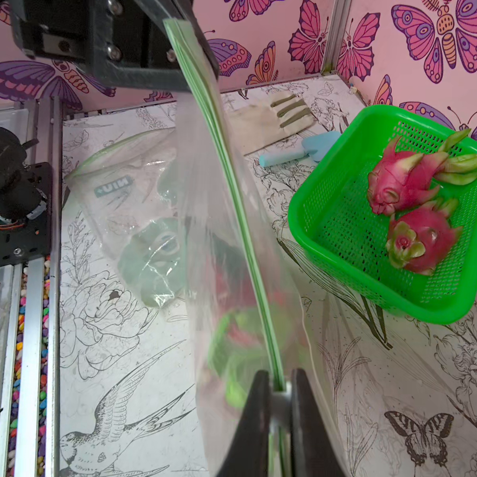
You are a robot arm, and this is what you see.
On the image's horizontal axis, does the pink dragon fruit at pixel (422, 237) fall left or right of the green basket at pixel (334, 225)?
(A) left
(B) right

B

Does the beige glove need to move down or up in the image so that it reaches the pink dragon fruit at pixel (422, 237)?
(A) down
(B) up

A

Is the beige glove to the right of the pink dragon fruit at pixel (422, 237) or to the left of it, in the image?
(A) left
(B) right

A

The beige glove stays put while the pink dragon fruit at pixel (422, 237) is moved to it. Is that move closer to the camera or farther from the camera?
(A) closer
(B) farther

B

